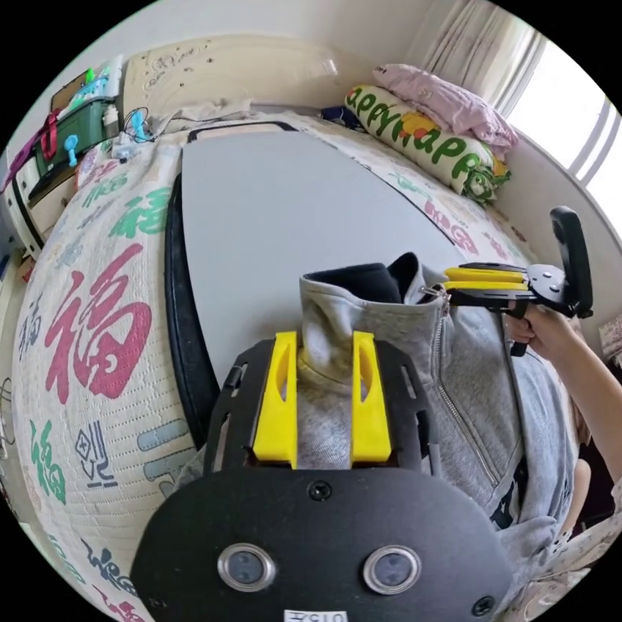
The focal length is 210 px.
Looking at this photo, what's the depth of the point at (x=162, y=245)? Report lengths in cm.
26.8
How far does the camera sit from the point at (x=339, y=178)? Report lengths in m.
0.439
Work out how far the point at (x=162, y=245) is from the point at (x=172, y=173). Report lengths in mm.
312
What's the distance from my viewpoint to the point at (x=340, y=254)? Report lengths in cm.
27.8
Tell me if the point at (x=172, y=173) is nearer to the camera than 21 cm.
no
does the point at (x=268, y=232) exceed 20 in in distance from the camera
no
